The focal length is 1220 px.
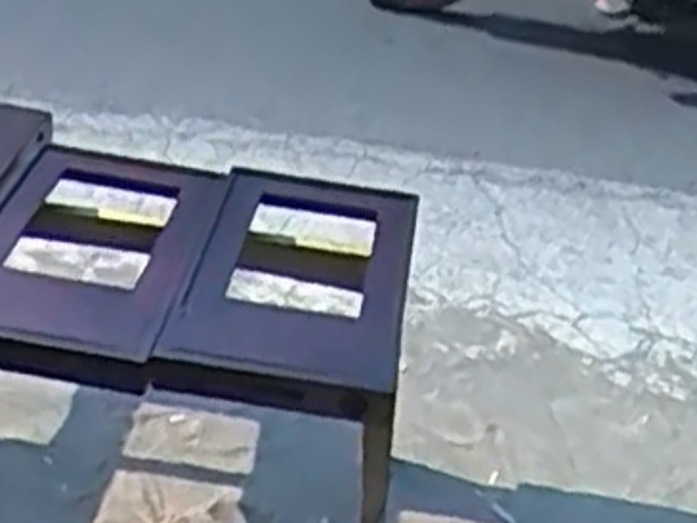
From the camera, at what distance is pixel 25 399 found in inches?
79.27

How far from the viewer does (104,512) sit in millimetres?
1852

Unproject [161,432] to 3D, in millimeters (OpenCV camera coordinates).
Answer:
(-321, 293, 2093)

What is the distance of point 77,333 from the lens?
1.55 meters

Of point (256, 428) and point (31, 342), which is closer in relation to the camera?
point (31, 342)

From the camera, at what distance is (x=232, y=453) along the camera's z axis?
1.99 metres

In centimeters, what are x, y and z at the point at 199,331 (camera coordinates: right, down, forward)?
(-19.6, 9.1, 160.1)

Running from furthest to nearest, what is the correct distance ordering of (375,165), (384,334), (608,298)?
1. (375,165)
2. (608,298)
3. (384,334)

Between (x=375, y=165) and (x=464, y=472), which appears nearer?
(x=464, y=472)

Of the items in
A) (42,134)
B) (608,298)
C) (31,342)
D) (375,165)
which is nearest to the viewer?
(31,342)

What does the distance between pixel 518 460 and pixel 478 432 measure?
0.08m

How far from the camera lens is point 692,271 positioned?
98.08 inches

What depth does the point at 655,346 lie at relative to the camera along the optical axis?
2.40 meters

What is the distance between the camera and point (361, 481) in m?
1.82

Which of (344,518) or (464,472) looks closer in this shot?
(344,518)

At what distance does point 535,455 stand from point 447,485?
171 mm

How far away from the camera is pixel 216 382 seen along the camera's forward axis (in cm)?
149.2

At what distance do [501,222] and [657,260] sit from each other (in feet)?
1.18

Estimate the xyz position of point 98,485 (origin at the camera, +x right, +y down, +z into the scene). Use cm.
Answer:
(-39.0, 35.0, 190.5)

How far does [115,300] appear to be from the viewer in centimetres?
158.9

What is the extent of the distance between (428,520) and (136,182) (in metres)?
0.70

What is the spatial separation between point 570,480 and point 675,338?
506 mm

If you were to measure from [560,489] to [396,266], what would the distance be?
1.621ft
